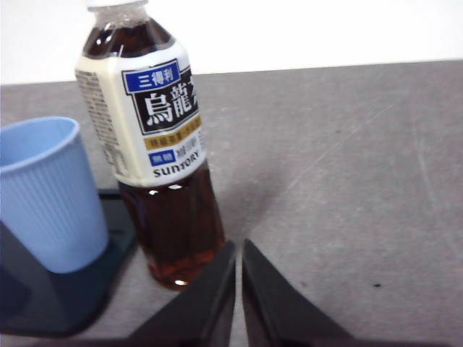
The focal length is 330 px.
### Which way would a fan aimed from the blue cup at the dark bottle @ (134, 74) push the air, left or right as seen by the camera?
right

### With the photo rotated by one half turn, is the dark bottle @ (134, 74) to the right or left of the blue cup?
left

